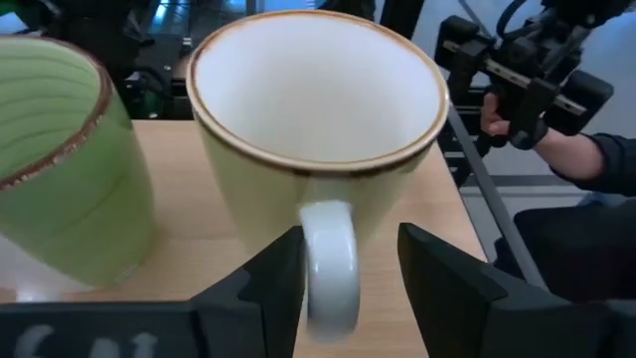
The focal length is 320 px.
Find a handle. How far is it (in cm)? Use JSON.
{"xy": [330, 268], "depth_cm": 9.1}
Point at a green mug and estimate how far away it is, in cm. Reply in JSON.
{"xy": [61, 170], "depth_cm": 11.2}
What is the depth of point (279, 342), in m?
0.07
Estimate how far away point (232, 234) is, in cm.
22.1
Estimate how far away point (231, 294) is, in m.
0.06
